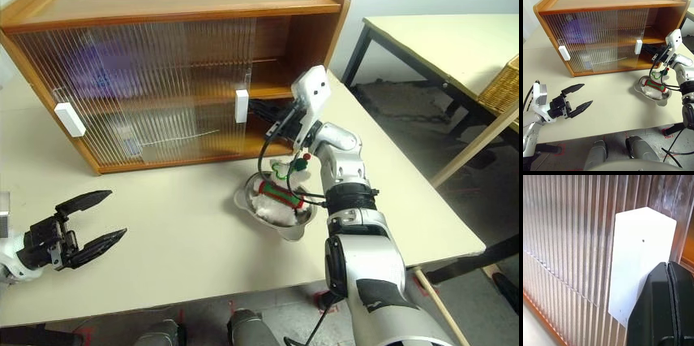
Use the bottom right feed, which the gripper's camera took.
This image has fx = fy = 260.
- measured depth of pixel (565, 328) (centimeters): 23.0
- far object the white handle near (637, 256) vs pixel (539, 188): pixel (539, 188)
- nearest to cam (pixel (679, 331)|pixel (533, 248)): pixel (679, 331)
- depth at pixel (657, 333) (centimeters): 6.9
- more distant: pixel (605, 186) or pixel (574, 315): pixel (574, 315)
